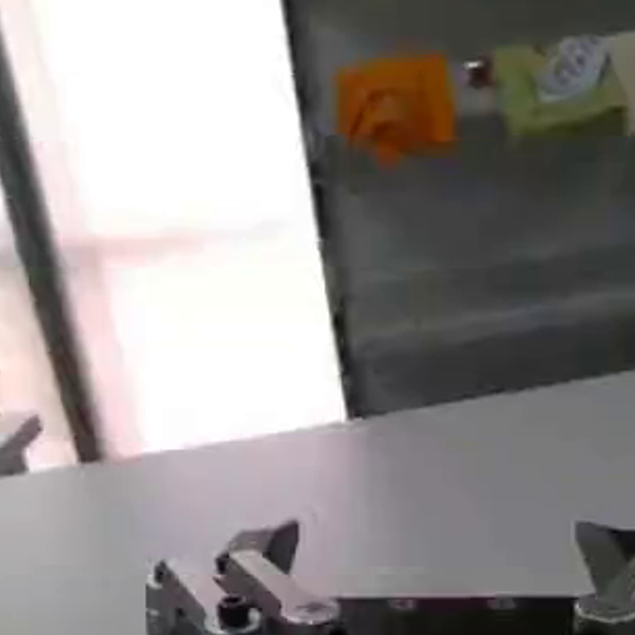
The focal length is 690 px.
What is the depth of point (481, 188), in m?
1.471
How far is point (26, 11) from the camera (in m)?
1.500
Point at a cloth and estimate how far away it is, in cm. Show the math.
Position in the image: (398, 103)
Opposite edges: (339, 115), (453, 105)
Size in the image = sqrt((453 - 339)^2 + (115 - 105)^2) = 114 px
Physical size: about 17.7 cm
Depth = focal length * physical size / size in the image = 690 * 17.7 / 114 = 107.1 cm
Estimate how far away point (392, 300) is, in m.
1.346
